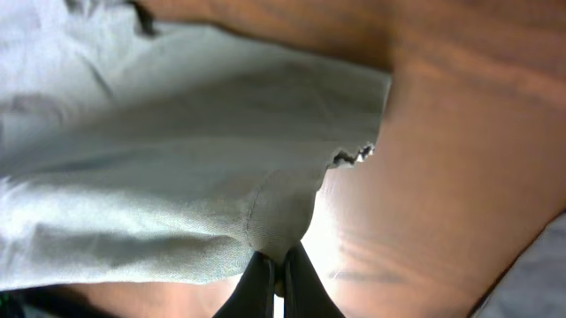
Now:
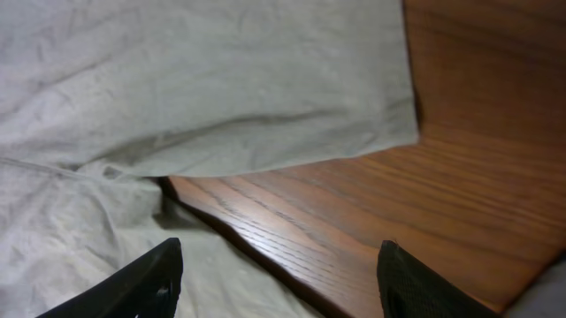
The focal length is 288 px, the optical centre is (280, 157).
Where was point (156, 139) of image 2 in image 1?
out of view
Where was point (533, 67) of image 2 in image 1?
out of view
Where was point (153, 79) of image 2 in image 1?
out of view
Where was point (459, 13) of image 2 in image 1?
out of view
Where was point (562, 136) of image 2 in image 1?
out of view
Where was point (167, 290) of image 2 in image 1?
on the gripper
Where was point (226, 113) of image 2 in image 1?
out of view
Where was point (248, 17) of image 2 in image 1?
out of view
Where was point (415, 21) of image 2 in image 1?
out of view
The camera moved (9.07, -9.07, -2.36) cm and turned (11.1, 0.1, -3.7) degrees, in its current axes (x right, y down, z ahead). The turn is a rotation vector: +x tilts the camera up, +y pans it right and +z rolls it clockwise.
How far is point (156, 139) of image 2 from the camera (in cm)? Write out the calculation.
Match in image 1: out of view, so can't triangulate
Depth ≈ 28.0 cm
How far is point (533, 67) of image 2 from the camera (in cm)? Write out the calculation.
Match in image 1: out of view, so can't triangulate
Depth ≈ 20.5 cm
